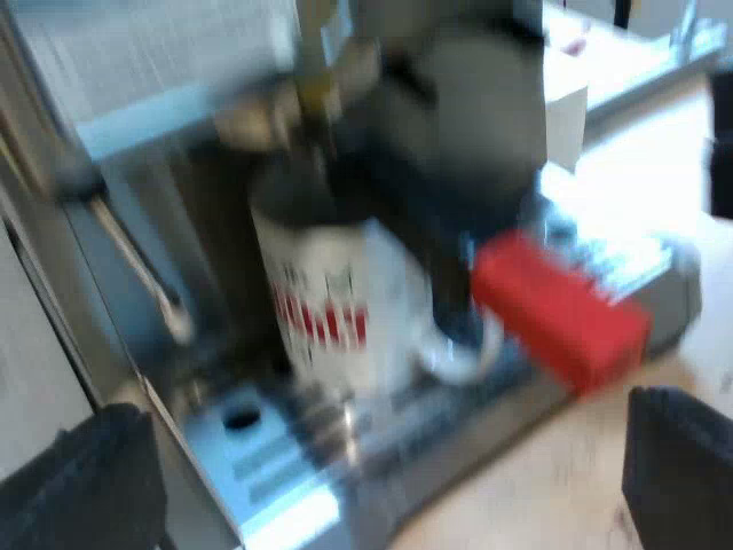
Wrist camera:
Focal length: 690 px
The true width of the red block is 1.0 inches.
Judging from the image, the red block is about 1.9 inches long.
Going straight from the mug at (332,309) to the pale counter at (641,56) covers 20.5 inches.
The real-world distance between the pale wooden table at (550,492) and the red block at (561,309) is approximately 8.2 inches.
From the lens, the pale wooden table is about 14.0 inches away.
